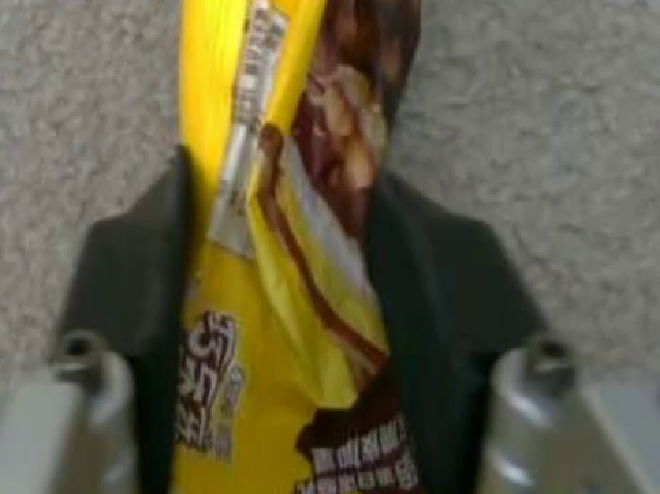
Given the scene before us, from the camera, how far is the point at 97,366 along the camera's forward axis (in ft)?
0.261

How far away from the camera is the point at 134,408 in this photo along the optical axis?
83 millimetres

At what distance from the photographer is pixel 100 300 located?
3.54 inches

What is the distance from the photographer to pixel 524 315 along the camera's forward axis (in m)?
0.096

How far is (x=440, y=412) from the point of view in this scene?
0.094 metres

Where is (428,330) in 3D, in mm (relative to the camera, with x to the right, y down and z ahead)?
(13, 9, 97)

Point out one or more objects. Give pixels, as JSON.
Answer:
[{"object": "yellow snack wrapper", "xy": [302, 15]}]

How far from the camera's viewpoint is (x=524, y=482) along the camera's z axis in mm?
87

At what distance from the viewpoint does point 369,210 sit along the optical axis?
11.5 cm

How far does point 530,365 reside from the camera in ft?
0.285
